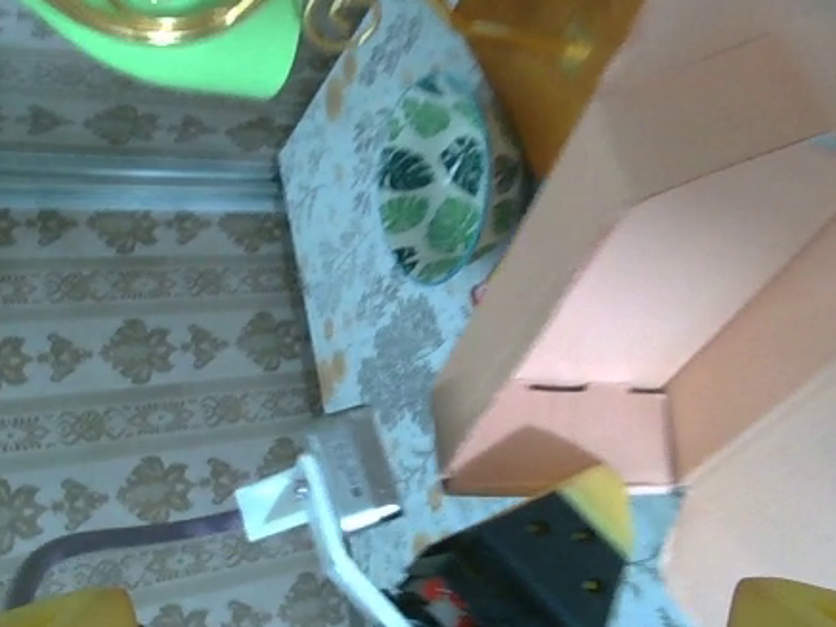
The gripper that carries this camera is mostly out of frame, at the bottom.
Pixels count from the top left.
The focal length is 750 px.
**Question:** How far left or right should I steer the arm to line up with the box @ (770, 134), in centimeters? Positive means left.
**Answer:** -8.0

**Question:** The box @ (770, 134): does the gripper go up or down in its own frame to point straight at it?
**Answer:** up

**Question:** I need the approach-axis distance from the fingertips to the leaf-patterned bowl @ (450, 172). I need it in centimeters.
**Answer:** 41.9

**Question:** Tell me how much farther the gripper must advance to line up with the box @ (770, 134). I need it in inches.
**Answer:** 4.2

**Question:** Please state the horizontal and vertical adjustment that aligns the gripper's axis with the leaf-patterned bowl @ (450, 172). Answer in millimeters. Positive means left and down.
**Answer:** -19, 39

